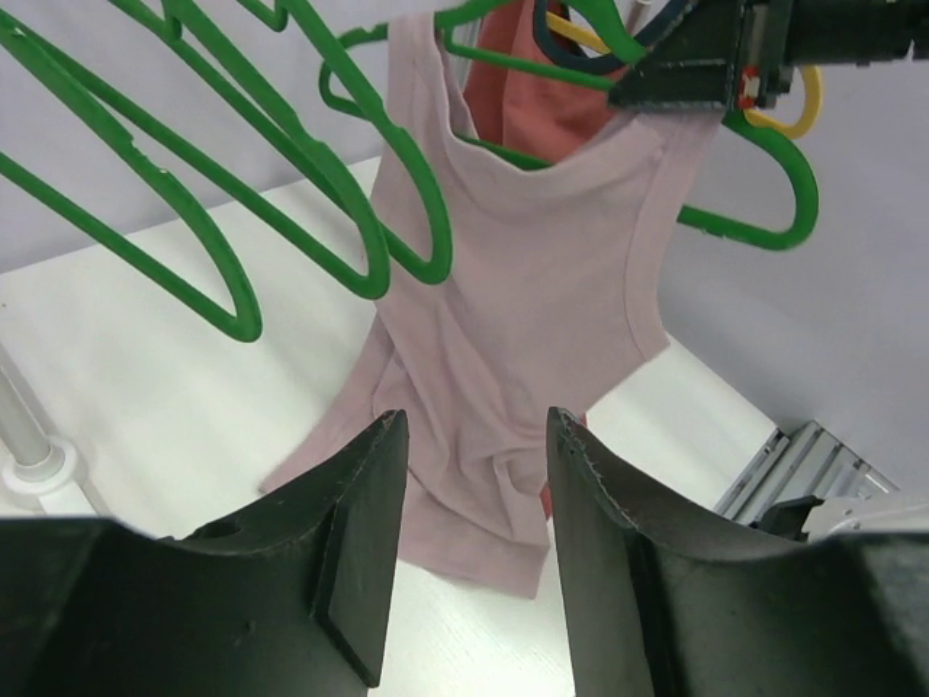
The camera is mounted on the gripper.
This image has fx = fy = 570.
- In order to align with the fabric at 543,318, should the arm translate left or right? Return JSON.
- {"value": "right"}
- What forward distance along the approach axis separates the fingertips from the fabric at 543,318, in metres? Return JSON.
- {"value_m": 0.233}
